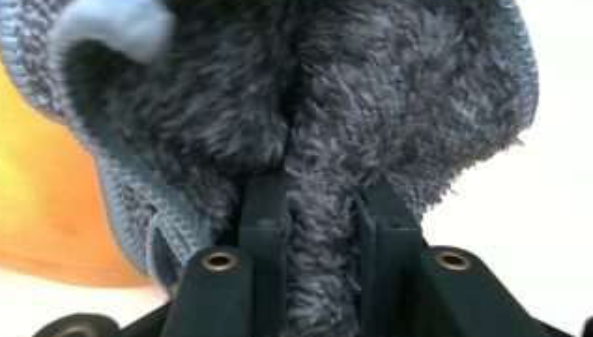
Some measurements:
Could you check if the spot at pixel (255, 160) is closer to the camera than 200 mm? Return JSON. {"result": true}
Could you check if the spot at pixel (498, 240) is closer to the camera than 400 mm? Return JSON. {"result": true}
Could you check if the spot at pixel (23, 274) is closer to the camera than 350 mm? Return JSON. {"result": true}
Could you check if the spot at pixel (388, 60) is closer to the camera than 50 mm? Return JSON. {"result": false}
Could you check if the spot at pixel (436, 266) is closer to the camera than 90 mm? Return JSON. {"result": true}
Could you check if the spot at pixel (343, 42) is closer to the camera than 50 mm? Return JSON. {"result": false}
